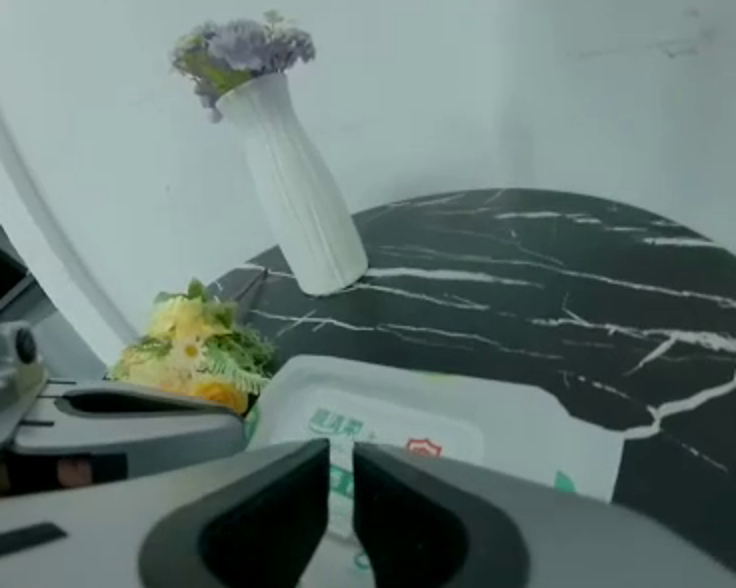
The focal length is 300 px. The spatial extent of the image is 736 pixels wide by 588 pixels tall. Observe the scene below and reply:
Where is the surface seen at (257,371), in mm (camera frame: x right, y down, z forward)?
(-91, 63, 233)

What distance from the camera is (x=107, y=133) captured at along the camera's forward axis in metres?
0.423

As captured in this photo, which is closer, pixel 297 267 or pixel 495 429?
pixel 495 429

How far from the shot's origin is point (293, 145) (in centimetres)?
28.4

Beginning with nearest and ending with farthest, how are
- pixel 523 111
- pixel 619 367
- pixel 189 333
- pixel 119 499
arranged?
pixel 119 499 → pixel 619 367 → pixel 189 333 → pixel 523 111

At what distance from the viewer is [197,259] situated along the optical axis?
1.918ft

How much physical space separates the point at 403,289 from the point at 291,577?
0.880 feet

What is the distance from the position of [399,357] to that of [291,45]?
30.9 cm

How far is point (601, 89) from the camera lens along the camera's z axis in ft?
0.881

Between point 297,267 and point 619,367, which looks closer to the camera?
point 619,367

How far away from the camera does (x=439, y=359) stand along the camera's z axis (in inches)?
8.81

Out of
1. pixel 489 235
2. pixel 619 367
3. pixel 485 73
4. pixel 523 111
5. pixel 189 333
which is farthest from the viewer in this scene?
pixel 485 73

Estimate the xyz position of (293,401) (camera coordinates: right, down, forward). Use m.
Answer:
(-0.044, 0.063, 0.168)

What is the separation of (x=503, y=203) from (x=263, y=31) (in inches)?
14.29

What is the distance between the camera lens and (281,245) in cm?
34.5

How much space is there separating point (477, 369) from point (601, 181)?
334 millimetres

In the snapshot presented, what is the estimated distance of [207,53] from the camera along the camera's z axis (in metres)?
0.209

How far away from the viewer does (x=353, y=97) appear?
490 mm

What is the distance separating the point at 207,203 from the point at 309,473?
1.926 feet

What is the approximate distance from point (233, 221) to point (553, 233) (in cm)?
54.6

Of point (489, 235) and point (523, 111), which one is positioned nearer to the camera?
point (489, 235)

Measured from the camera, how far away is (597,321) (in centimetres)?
19.7

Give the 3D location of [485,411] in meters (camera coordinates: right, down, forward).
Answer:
(0.053, 0.053, 0.128)
